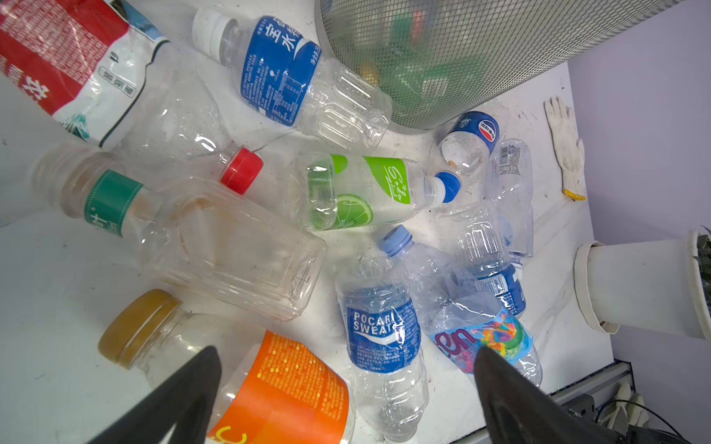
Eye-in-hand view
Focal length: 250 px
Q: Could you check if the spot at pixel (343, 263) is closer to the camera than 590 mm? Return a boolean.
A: True
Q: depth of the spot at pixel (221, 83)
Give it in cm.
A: 21.0
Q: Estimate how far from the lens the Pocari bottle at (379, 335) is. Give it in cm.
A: 19.2
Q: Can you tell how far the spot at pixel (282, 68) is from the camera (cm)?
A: 18.2
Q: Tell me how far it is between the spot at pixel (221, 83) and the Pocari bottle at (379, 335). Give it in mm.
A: 232
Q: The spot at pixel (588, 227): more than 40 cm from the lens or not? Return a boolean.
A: True
